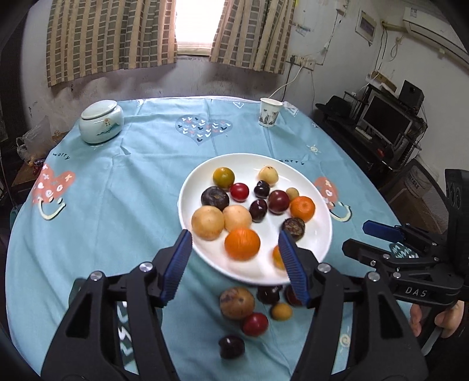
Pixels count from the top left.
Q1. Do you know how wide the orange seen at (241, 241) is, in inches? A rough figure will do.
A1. 2 inches.

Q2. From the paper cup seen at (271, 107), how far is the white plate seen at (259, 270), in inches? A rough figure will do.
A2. 18 inches.

